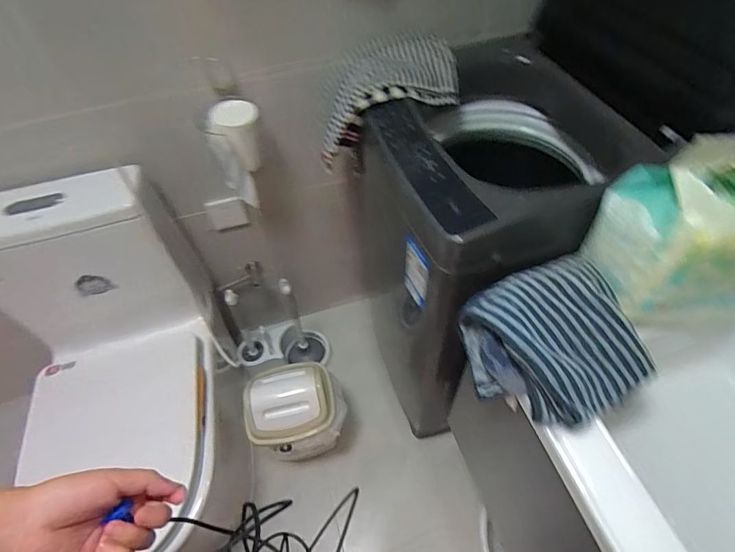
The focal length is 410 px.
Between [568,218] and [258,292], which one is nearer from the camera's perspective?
[568,218]

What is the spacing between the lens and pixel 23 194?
2.583ft

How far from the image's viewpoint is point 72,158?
0.824 m

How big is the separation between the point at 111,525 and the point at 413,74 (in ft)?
2.545

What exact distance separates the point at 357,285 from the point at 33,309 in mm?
878

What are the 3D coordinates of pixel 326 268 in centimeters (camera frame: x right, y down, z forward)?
(-13.3, -2.3, 133.7)

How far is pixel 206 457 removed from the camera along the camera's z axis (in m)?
0.875

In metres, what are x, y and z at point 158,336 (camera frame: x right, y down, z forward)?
(-0.523, 0.150, 1.029)

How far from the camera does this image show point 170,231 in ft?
3.372

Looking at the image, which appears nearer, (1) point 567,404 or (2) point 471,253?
(1) point 567,404

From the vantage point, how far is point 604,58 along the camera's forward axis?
0.811 metres

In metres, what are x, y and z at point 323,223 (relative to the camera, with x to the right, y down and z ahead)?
(-0.124, -0.147, 1.153)

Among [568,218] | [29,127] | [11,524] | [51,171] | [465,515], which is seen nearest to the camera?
[11,524]

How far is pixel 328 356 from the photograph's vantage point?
4.494 ft

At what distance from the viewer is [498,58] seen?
2.645ft

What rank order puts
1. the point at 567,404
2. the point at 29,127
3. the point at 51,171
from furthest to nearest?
the point at 51,171, the point at 29,127, the point at 567,404

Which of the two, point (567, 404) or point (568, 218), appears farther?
point (568, 218)

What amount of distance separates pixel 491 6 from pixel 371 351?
102.4 centimetres

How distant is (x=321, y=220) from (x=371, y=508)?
0.811 metres

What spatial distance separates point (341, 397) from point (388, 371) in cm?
31.2

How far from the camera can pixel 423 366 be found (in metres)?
1.308

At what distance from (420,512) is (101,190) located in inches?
43.11

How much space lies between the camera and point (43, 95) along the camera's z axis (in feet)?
2.284
